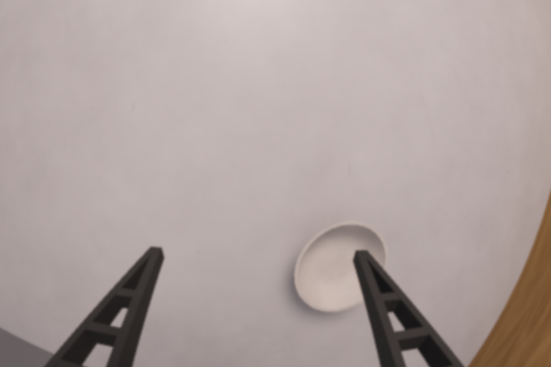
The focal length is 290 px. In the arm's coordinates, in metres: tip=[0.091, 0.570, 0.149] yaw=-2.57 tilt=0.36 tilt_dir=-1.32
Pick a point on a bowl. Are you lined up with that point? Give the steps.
Bowl: at (335, 266)
Spot straight below the gripper: (239, 183)
Error right in the picture ≈ 0.090 m
Error up in the picture ≈ -0.080 m
Picture right, in the arm's axes = (cos(yaw), sin(yaw)) = (cos(-2.57), sin(-2.57)) = (-0.841, -0.541)
Picture up, in the arm's axes = (-sin(yaw), cos(yaw)) = (0.541, -0.841)
Move = error right × picture right + error up × picture up = 0.090 × (-0.841, -0.541) + (-0.080) × (0.541, -0.841) = (-0.119, 0.019) m
New position = tip + move = (0.091, 0.570) + (-0.119, 0.019) = (-0.028, 0.589) m
Distance to move = √((-0.119)² + 0.019²) = 0.121 m
Lined up (within 0.02 m)? 0.121 ≥ 0.02, so no
